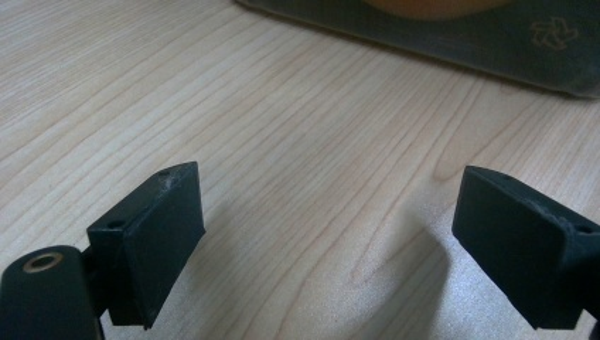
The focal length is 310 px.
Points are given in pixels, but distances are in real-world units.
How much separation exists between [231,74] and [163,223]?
8.3cm

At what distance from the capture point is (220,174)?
0.11m

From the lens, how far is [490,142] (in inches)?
4.88

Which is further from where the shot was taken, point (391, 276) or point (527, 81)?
point (527, 81)

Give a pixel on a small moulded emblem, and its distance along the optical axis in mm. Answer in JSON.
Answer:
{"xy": [554, 33], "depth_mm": 117}

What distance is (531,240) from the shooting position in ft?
0.22

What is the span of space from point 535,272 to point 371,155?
0.06 m

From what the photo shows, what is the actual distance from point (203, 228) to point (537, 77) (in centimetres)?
15.0

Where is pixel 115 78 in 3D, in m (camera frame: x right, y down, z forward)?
(-0.079, -0.039, 0.130)

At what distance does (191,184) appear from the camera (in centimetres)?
8.5

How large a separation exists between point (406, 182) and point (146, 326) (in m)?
0.09

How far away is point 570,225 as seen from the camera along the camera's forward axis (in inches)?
2.39

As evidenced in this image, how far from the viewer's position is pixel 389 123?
126 mm

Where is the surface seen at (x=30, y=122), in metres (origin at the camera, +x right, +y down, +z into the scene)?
(-0.105, -0.019, 0.119)

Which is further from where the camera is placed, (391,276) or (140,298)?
(391,276)

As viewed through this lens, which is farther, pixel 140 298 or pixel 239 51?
pixel 239 51

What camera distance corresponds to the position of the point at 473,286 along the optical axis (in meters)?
0.10

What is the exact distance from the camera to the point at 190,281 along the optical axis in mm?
96
